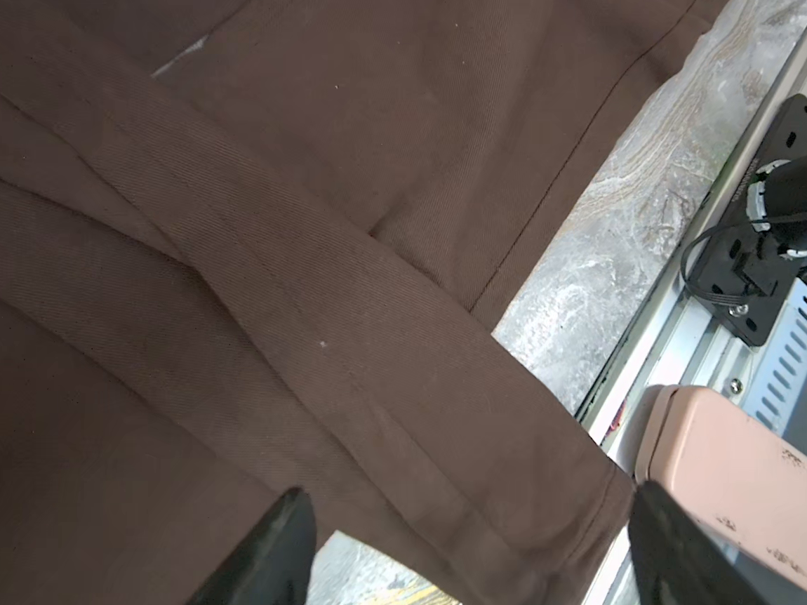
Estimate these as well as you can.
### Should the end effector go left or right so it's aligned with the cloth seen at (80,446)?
Left!

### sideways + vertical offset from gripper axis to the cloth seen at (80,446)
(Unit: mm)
Move 174 millimetres left and 85 millimetres down.

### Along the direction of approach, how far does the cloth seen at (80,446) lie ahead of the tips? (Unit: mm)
93 millimetres along the approach axis.

